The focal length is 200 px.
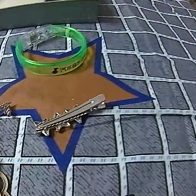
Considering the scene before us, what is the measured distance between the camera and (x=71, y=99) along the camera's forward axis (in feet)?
0.584

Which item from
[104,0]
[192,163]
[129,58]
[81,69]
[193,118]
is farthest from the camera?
[104,0]

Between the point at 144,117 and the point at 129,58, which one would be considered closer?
the point at 144,117

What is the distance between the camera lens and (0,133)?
14.9cm

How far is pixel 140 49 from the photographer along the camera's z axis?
0.780 ft

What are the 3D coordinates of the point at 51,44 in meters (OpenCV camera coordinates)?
(-0.051, -0.064, 0.229)

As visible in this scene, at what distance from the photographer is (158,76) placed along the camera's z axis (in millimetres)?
211

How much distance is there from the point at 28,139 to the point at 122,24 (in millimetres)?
208

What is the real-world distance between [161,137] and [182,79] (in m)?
0.085

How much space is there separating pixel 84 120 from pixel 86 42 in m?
0.110

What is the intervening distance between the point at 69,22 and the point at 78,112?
0.500 ft

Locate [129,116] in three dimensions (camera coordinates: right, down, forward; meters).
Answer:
(0.028, 0.015, 0.172)

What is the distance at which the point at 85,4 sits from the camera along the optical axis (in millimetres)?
243

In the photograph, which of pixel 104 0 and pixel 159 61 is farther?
pixel 104 0

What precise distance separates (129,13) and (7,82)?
217 mm

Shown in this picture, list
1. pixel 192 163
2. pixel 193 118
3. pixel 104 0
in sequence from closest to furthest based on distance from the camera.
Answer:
pixel 192 163
pixel 193 118
pixel 104 0

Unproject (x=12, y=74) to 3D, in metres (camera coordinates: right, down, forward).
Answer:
(-0.085, -0.026, 0.193)

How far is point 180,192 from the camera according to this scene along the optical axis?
137 millimetres

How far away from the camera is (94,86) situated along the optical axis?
0.190m

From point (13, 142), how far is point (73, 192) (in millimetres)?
63

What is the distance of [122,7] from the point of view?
0.307 meters

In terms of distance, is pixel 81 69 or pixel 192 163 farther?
pixel 81 69

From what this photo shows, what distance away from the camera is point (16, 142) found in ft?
0.478
